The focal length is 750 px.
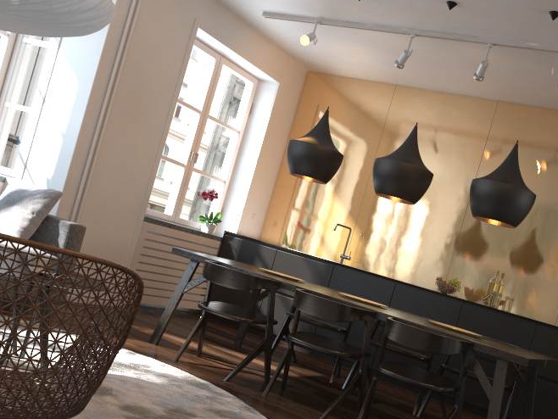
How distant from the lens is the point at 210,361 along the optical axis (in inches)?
199

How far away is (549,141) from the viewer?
6818mm

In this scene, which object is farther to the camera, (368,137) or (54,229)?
(368,137)

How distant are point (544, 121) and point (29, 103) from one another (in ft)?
158

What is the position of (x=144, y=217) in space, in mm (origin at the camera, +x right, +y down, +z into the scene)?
(-1153, 74, 6511)

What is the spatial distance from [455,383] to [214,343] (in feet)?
7.60

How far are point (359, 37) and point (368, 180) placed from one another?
1.62 metres

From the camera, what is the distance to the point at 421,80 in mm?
7240

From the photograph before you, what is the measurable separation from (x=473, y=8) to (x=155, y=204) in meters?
47.1

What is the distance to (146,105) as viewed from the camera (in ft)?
20.5

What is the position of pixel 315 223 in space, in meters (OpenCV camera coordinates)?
(0.39, 0.15, 7.83)

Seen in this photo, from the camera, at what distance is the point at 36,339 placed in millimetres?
2041

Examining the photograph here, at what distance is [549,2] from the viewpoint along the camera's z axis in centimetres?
467

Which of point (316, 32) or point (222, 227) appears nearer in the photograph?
point (316, 32)

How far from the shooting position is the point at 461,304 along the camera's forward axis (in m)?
6.22

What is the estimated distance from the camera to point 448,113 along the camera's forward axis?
735 centimetres

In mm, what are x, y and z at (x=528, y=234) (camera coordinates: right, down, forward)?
(2274, 226, 6744)

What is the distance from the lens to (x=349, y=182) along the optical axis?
7731 millimetres

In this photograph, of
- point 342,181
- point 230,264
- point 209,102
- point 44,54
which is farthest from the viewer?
point 44,54

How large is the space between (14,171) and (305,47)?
2.96m

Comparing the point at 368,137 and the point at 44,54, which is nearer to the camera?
the point at 368,137

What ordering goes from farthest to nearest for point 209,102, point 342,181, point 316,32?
point 342,181 → point 209,102 → point 316,32

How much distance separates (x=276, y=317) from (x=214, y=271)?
2.51 meters
